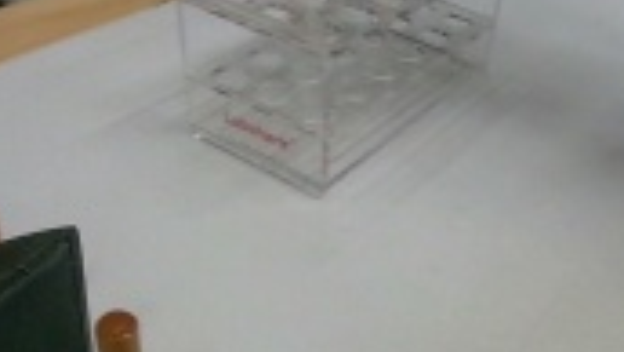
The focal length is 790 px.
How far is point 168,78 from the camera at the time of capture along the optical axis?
432 mm

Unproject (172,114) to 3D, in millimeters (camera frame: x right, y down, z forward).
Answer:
(-67, -30, 402)

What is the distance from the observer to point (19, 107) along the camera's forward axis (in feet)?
1.325

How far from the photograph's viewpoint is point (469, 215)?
344 millimetres

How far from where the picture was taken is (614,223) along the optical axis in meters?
0.340

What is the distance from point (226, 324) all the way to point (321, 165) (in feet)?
0.287

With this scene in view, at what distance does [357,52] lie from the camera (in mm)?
332

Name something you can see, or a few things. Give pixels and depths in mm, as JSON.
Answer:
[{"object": "bench", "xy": [578, 339], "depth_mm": 284}]

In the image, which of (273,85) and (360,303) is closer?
(360,303)

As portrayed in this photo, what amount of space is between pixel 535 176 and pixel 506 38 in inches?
5.65

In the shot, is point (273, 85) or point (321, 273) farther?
point (273, 85)

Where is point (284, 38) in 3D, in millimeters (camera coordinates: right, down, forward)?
(-10, -54, 318)

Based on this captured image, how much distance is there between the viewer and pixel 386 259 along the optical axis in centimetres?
32.0

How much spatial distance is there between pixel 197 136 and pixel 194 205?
0.050 meters

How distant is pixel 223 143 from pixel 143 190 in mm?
46

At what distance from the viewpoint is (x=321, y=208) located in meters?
0.345

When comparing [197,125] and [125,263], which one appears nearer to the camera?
[125,263]

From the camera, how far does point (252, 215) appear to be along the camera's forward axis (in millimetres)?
341
